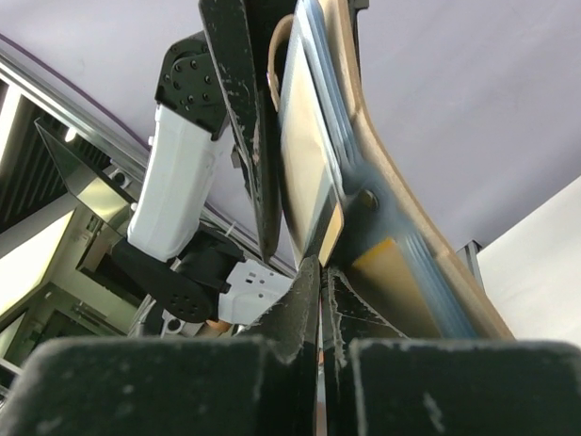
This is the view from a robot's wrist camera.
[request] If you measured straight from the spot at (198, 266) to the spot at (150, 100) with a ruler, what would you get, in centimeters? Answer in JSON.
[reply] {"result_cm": 40.8}
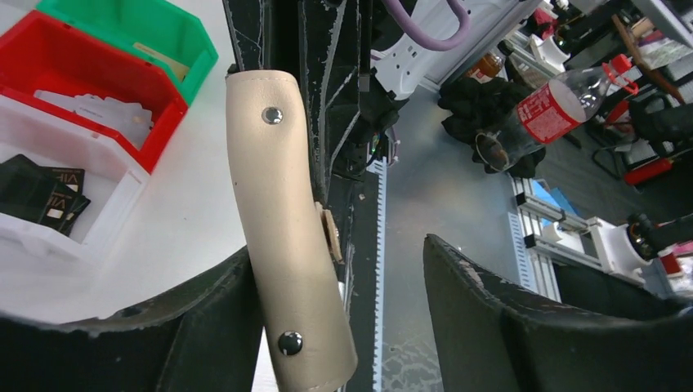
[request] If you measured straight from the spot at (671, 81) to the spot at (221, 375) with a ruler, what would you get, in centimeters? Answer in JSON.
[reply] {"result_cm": 435.2}
